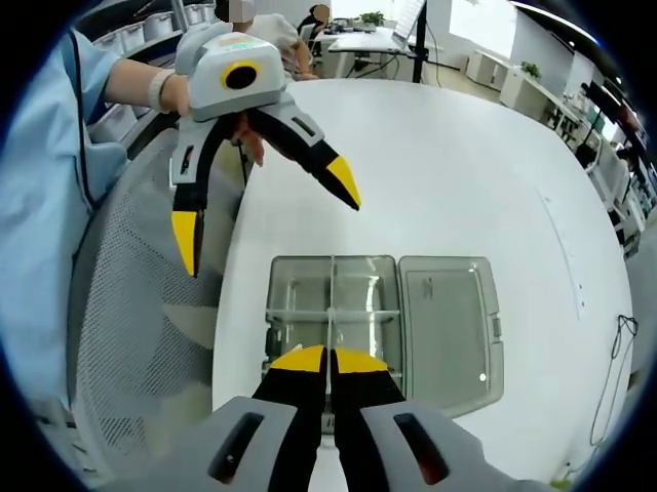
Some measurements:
**Question:** Say whether point (462,175) sits closer to the lens than point (409,249) does. Return JSON.
**Answer:** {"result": false}

**Question:** the depth at point (413,306)? Give it in m. Return JSON.
**Answer:** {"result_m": 0.188}

**Question:** Is it point (413,113) or point (443,214) that's closer to the camera? Return JSON.
**Answer:** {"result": "point (443,214)"}

**Question:** the depth at point (239,317)? Give it in m. Return JSON.
**Answer:** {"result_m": 0.221}

